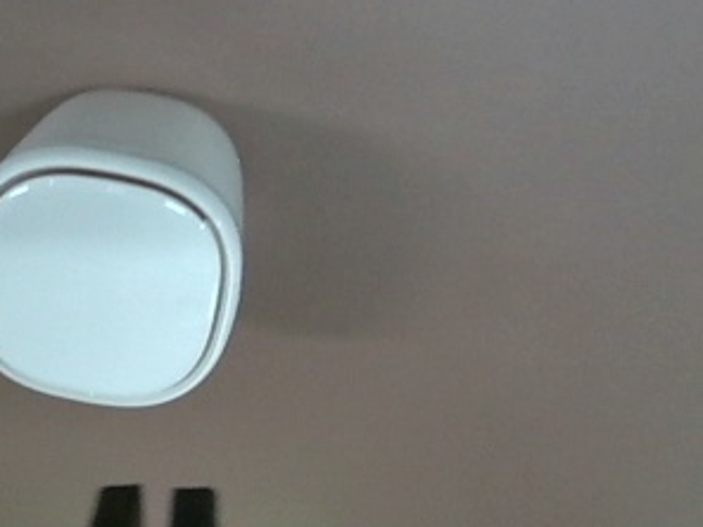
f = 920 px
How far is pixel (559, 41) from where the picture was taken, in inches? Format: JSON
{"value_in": 20.7}
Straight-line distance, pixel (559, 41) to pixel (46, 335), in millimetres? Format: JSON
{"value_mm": 323}
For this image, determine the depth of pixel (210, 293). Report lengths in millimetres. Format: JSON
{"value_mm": 430}
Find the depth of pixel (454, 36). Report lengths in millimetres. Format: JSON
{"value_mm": 521}
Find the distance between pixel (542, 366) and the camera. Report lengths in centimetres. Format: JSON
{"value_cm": 62.4}
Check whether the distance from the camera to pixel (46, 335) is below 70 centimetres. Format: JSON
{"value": true}
